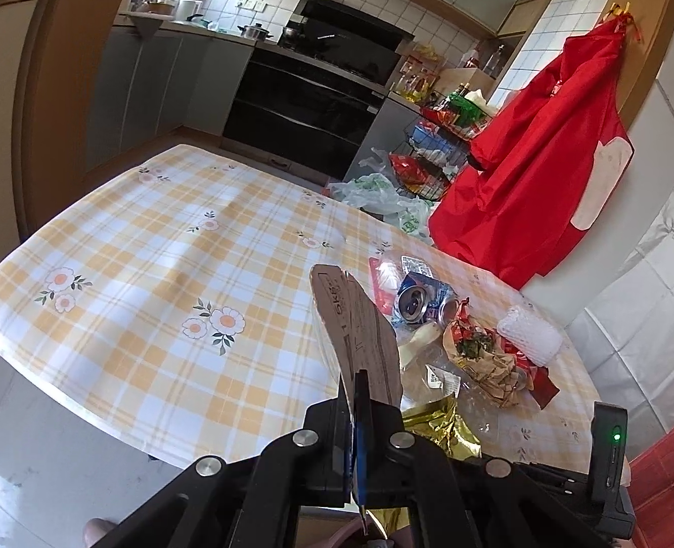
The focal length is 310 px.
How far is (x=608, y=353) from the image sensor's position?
0.705 meters

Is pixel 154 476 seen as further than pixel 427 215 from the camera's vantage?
No

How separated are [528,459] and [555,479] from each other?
0.557ft

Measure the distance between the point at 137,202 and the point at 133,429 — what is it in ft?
1.132

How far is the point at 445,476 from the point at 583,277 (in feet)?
3.290

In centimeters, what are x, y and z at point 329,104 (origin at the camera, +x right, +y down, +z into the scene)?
(-5.8, -107.0, 175.7)

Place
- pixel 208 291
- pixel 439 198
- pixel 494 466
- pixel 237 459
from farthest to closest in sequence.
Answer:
1. pixel 439 198
2. pixel 208 291
3. pixel 237 459
4. pixel 494 466

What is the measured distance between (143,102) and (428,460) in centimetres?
178.6

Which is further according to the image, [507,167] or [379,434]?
[507,167]

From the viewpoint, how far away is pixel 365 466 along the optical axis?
0.230 ft

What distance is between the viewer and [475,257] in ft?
2.503

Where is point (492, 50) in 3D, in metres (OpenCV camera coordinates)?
(0.975, -1.484, 1.445)

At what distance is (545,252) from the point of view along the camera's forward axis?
26.37 inches

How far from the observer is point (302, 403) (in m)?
0.279

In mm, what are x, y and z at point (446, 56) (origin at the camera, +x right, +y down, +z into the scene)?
(826, -1740, 1907)

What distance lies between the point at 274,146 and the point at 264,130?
135 mm

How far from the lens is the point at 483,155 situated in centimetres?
72.8

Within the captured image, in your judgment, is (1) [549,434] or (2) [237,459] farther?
(1) [549,434]

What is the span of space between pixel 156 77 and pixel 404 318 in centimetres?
168.7

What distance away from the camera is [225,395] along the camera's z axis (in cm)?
25.3

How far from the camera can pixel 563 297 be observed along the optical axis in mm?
791

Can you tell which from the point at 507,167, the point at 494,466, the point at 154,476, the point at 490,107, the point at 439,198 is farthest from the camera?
the point at 439,198

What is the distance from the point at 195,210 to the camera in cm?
44.5
